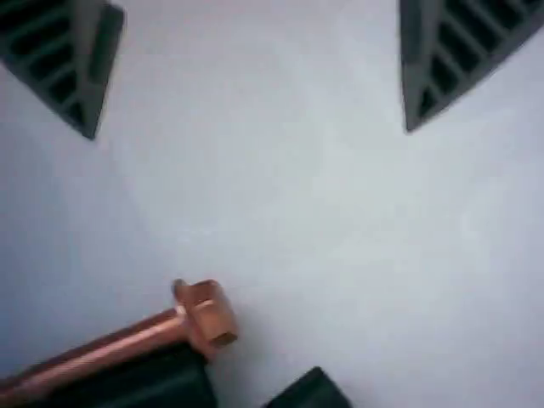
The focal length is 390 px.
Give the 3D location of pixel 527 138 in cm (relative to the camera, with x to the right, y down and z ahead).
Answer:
(13.1, -3.0, 19.2)

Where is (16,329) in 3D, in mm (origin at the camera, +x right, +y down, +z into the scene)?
(-163, 86, 256)

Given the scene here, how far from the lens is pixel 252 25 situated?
0.576 ft

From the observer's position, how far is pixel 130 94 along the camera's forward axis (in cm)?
19.2

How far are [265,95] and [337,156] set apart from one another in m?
0.049

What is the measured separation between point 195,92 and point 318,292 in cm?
13.8

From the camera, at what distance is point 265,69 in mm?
184

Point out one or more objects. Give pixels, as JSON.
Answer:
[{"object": "sleeve", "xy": [144, 382]}]

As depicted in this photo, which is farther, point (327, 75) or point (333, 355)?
point (333, 355)

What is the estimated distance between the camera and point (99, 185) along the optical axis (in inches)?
8.37

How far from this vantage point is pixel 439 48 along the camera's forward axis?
0.071 metres

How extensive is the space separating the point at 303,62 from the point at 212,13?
0.153ft

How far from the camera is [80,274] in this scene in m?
0.237

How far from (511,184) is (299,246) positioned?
116mm

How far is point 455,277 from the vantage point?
227 millimetres

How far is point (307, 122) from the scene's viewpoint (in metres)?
0.195

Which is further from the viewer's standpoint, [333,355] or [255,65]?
[333,355]
